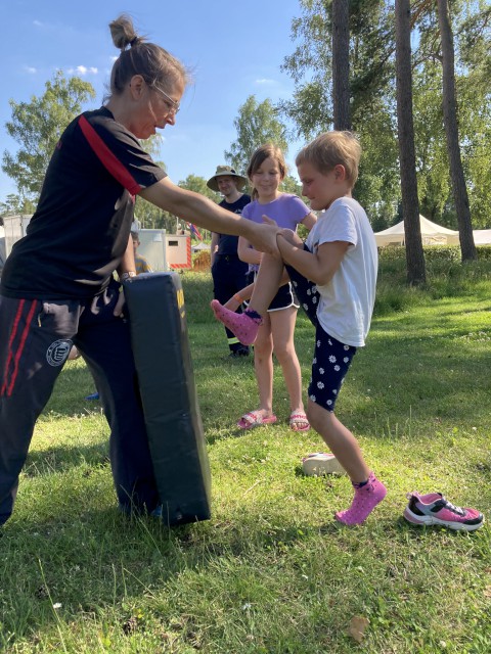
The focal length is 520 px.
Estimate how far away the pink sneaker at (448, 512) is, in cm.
230.3
